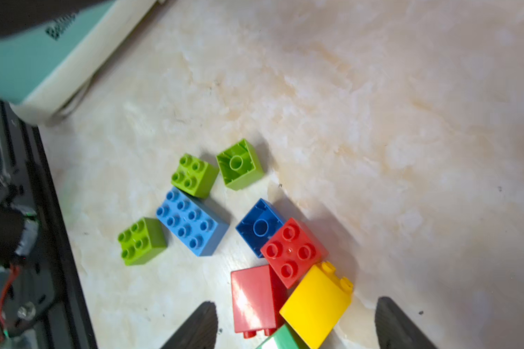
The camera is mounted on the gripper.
Estimate the distance between the fingertips and the blue brick at 196,225. In mm, please. Return JSON.
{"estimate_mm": 143}
which way to nudge the arm for the yellow brick at 319,300, left or right
Return JSON.
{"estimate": "right"}
How far are you from the red lego brick at 291,251? Measure from the fingertips. In mm, please. Return JSON.
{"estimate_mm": 65}
How far should I advance the hand so its fingertips are level with the yellow brick at 319,300 (mm)? Return JSON.
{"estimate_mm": 42}
